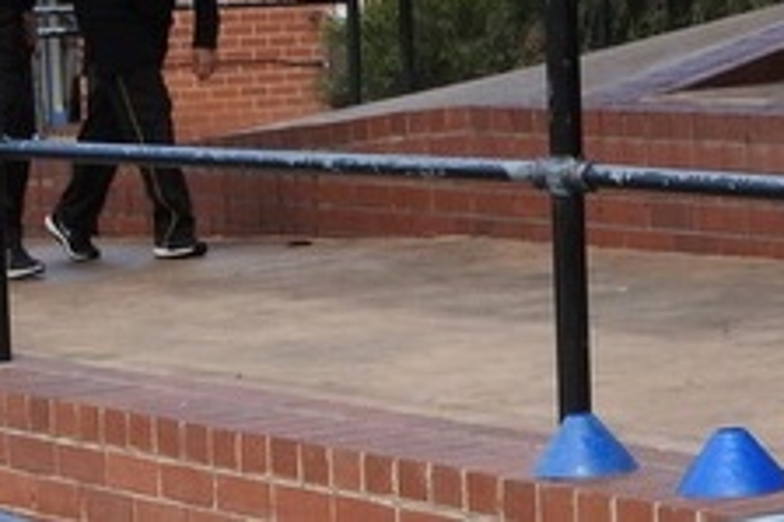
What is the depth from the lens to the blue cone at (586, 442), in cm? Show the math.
Edges: (534, 464), (638, 464)
Actual span across the line of sight ≈ 17.1 cm
Span in the image = 638 − 534 = 104 px
Focal length ≈ 5650 px
Depth = focal length × actual span / span in the image = 5650 × 17.1 / 104 = 929.0 cm
